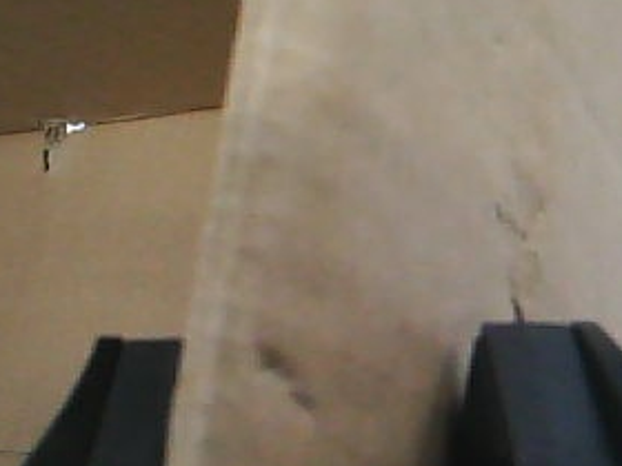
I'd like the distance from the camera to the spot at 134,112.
Somewhere near 37.7 cm.
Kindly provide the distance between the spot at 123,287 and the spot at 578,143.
It comes to 25.6 cm.
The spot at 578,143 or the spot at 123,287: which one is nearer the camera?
Looks like the spot at 578,143.
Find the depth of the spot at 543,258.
About 13.9 cm.
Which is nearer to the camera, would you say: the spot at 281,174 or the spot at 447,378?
The spot at 281,174 is nearer the lens.
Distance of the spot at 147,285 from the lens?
Roughly 38.8 cm.
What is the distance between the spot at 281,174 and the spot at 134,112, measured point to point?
30.2 cm
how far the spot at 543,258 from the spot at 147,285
~26.4 cm
